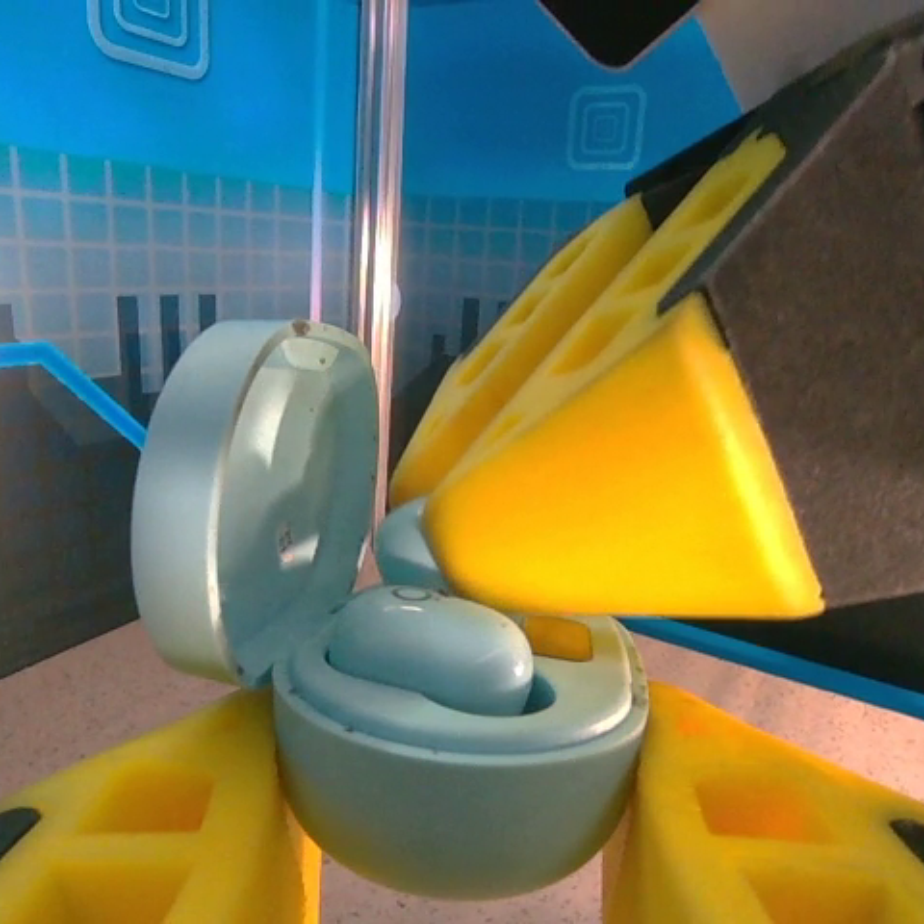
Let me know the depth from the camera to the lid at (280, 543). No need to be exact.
Approximately 9 centimeters
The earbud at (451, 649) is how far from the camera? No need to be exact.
Approximately 7 centimeters
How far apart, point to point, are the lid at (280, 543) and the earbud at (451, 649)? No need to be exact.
Approximately 3 centimeters
